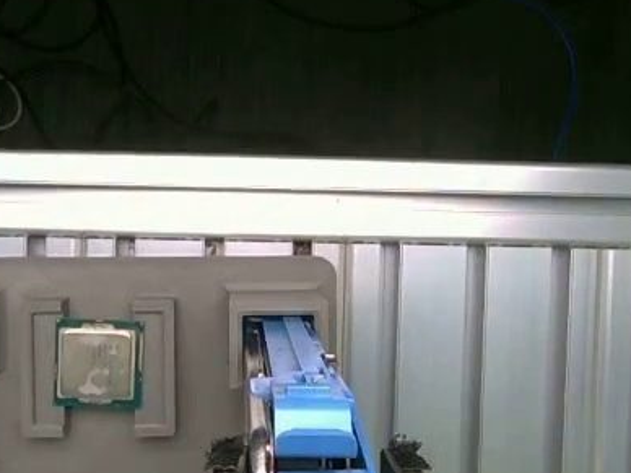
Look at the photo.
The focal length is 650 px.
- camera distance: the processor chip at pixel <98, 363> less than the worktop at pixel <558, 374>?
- yes
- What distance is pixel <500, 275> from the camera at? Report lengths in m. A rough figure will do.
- 0.30 m
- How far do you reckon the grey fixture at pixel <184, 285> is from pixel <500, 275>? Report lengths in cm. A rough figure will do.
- 14 cm
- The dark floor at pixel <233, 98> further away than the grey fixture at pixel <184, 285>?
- yes
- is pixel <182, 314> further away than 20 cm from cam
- yes
